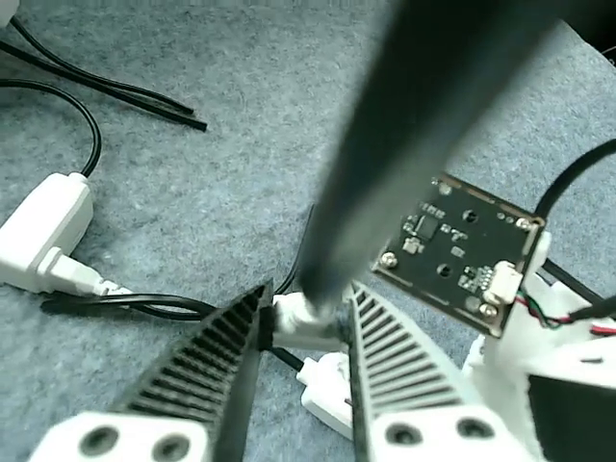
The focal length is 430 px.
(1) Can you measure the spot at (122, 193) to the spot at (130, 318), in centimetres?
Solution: 6.9 cm
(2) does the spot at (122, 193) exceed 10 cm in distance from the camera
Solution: yes
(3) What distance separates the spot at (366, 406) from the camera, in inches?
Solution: 3.2 in
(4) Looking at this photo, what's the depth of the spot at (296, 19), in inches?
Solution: 13.7 in
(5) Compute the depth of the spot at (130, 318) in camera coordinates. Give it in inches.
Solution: 8.0 in
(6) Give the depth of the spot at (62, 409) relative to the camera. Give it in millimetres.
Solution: 178 mm
